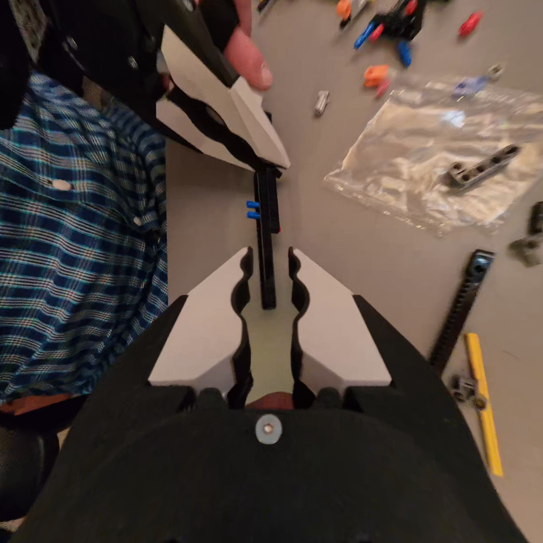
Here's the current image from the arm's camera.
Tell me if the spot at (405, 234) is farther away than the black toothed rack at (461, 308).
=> yes
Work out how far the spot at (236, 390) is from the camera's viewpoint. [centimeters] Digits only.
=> 19.0
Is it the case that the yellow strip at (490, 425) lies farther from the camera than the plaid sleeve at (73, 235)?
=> no
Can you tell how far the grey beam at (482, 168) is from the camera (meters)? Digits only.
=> 0.133
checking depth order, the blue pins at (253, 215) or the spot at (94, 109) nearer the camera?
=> blue pins at (253, 215)
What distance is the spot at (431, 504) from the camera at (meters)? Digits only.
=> 0.040
